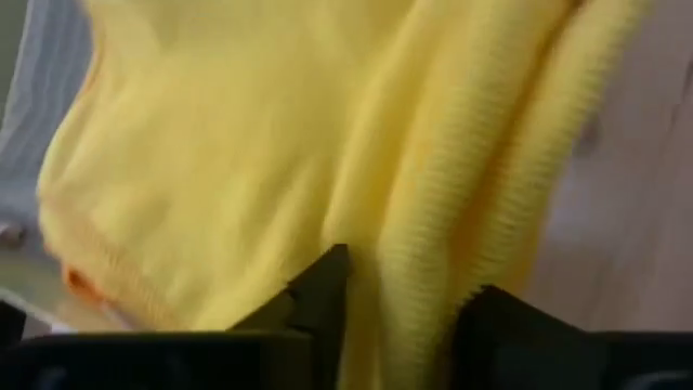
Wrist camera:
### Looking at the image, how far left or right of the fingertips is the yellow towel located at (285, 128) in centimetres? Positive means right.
-3.5

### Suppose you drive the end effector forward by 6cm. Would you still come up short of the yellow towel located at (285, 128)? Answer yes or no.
No.

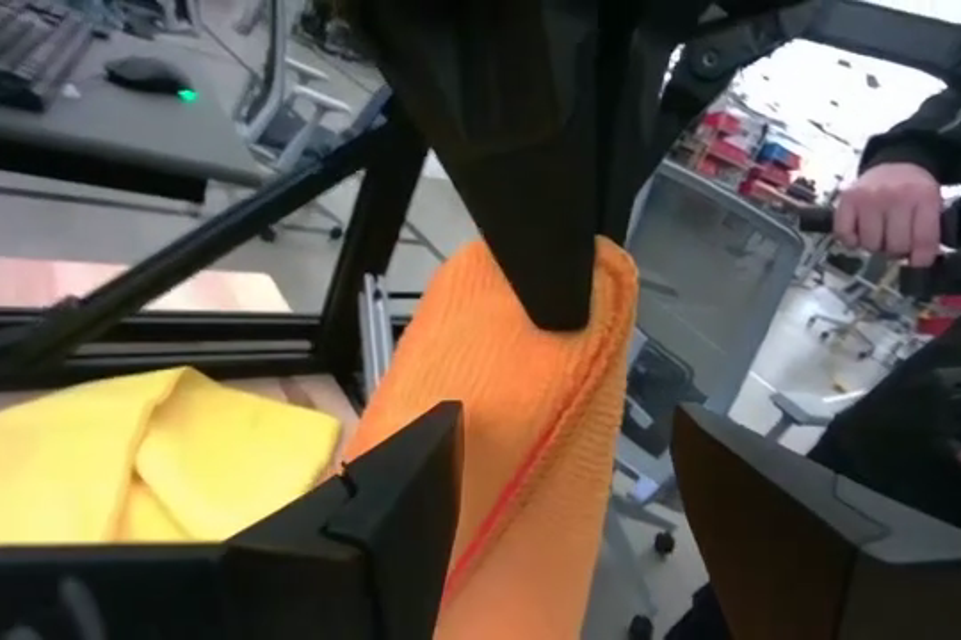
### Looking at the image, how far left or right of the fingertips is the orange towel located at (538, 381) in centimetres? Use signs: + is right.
-0.6

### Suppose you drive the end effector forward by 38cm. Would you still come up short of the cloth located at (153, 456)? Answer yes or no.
No.

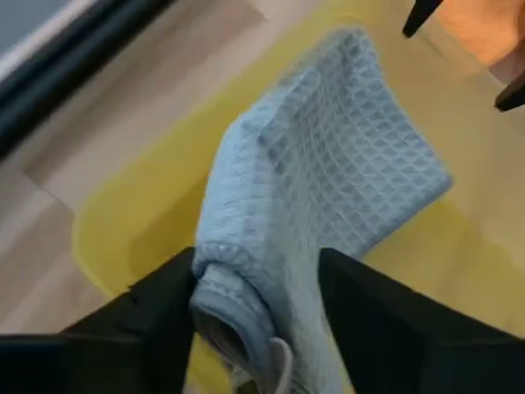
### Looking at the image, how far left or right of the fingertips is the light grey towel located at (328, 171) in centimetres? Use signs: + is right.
3.7

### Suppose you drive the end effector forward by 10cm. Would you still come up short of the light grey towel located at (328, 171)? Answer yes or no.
No.

